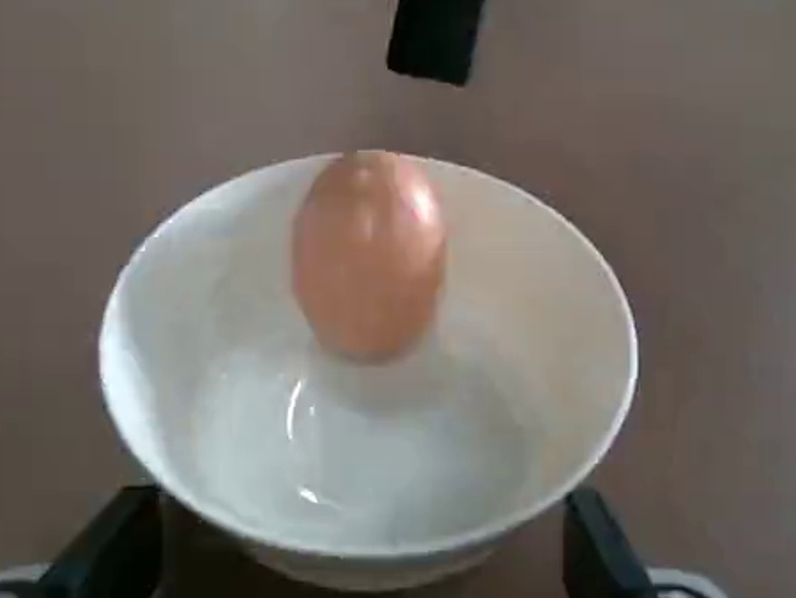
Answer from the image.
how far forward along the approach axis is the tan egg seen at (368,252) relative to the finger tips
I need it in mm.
27mm
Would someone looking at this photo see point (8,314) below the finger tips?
no
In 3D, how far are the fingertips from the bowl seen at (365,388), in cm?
4cm
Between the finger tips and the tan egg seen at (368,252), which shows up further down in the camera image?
the finger tips
